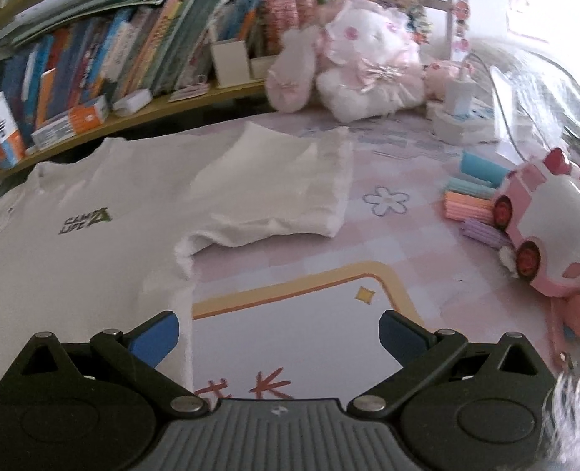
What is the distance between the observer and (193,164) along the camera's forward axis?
0.354 meters

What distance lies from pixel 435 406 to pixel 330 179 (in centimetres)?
25.9

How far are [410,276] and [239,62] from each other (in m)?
0.392

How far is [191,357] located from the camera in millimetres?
175

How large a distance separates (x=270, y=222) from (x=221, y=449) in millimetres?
205

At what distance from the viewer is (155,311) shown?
0.196m

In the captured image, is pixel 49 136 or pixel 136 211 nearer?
pixel 136 211

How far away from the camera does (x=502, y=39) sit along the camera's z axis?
0.607m

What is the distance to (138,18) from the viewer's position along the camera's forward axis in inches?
14.93

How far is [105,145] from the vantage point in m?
0.409

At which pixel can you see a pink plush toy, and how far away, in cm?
[354,66], 34.9 cm

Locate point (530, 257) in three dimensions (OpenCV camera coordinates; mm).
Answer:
(174, 15, 176)

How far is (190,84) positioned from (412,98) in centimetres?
34.8

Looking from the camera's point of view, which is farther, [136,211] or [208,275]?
[136,211]

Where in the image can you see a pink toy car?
(554, 228)

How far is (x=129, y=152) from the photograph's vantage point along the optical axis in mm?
401

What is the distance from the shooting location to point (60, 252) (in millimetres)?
271

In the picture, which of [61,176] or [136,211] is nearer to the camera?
[136,211]

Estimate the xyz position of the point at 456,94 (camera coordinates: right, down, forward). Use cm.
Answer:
(20.8, -17.5, 31.8)
